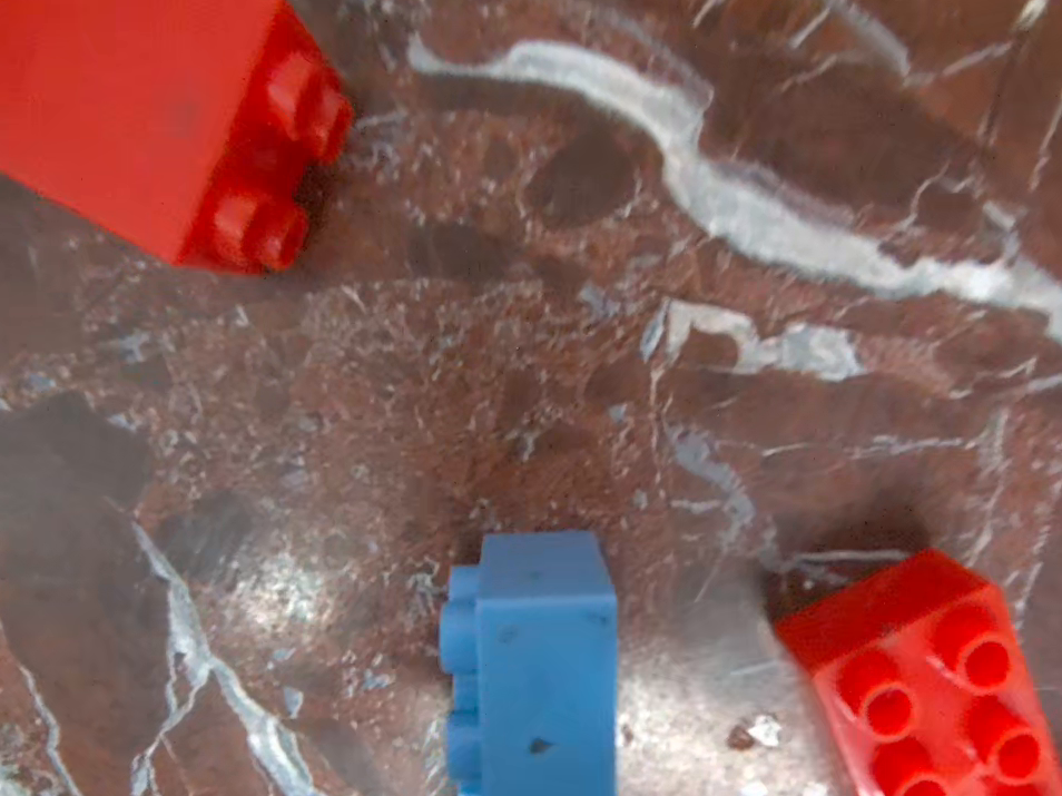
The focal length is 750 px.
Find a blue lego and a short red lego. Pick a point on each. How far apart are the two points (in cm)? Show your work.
Blue lego: pixel (532, 605), depth ≈ 9.9 cm
Short red lego: pixel (903, 646), depth ≈ 11.7 cm
Offset across the image ≈ 5.9 cm
Depth offset = 11.7 - 9.9 = 1.8 cm
Total distance = √(offset across the image² + depth offset²) = √(5.9² + 1.8²) = 6.2 cm
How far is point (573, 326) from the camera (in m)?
0.124
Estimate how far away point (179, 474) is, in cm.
12.6
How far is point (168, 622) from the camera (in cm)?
13.1
